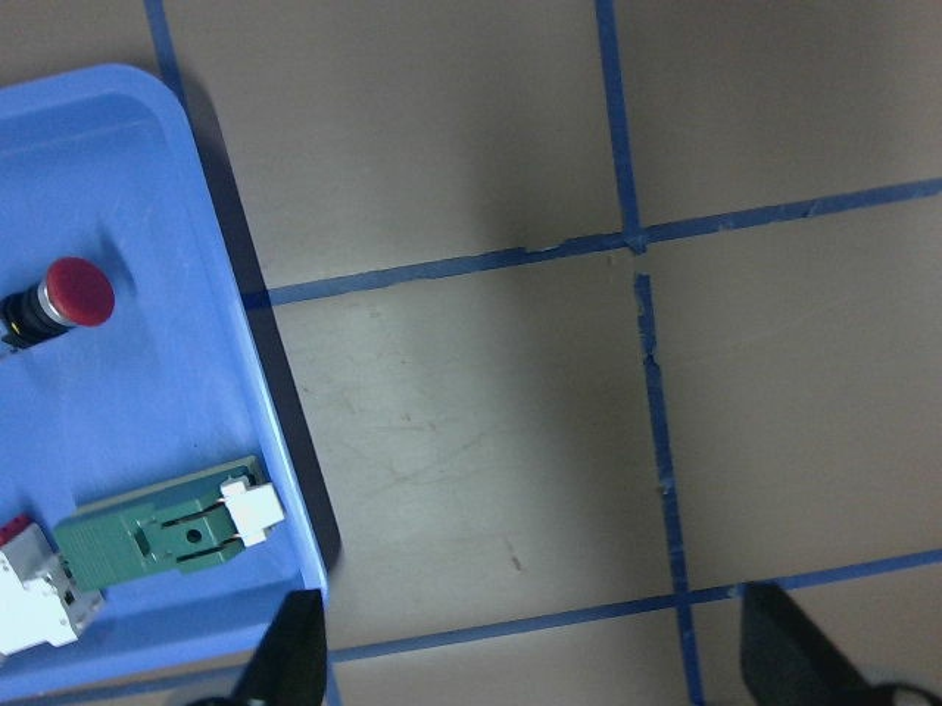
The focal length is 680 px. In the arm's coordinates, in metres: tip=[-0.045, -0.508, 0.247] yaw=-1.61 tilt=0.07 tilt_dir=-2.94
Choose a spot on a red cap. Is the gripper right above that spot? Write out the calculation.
Red cap: pixel (80, 290)
Spot straight below the gripper: (491, 375)
Error right in the picture ~ -0.214 m
Error up in the picture ~ 0.058 m
Picture right, in the arm's axes = (cos(yaw), sin(yaw)) = (cos(-1.61), sin(-1.61)) = (-0.039, -0.999)
Picture up, in the arm's axes = (-sin(yaw), cos(yaw)) = (0.999, -0.039)
Move = error right * picture right + error up * picture up = -0.214 * (-0.039, -0.999) + 0.058 * (0.999, -0.039) = (0.066, 0.212) m
New position = tip + move = (-0.045, -0.508) + (0.066, 0.212) = (0.021, -0.296) m
Distance to move = sqrt(0.066**2 + 0.212**2) = 0.222 m
Lined up (within 0.02 m)? 0.222 >= 0.02, so no
